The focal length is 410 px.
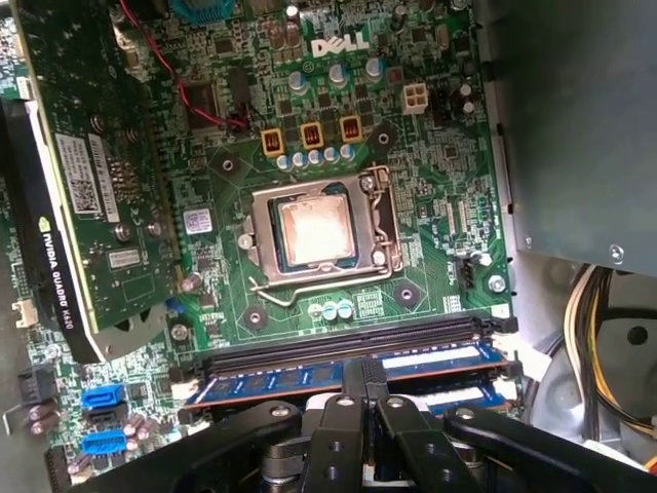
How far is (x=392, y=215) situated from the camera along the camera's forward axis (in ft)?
0.631

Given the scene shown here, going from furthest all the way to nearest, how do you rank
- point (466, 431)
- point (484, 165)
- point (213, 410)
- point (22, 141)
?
point (484, 165)
point (213, 410)
point (22, 141)
point (466, 431)

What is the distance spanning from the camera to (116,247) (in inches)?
5.78

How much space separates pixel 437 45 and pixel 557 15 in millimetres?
58

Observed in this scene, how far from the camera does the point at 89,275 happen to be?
13.0 centimetres

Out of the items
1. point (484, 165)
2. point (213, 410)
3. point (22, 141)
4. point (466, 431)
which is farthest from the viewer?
point (484, 165)

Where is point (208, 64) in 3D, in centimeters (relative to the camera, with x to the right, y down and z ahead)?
(-5.7, -8.9, 19.1)

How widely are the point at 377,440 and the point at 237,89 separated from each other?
160 millimetres

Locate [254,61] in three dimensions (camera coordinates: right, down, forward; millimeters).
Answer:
(-35, -90, 191)

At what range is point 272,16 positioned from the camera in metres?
0.188

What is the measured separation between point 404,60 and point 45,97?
0.145 m

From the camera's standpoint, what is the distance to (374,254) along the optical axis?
0.194 meters

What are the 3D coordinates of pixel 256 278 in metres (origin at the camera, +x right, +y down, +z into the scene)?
(-0.036, 0.014, 0.199)

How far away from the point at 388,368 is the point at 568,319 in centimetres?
9.3

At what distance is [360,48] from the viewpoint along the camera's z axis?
0.618 ft

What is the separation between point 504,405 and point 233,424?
0.394 ft

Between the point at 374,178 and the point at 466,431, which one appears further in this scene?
the point at 374,178

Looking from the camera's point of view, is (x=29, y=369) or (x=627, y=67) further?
(x=29, y=369)

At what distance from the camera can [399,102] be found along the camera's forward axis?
0.622 feet

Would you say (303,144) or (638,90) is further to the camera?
(303,144)

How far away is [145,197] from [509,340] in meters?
0.171

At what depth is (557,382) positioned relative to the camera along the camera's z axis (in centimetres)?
21.0

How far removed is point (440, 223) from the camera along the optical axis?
194 mm
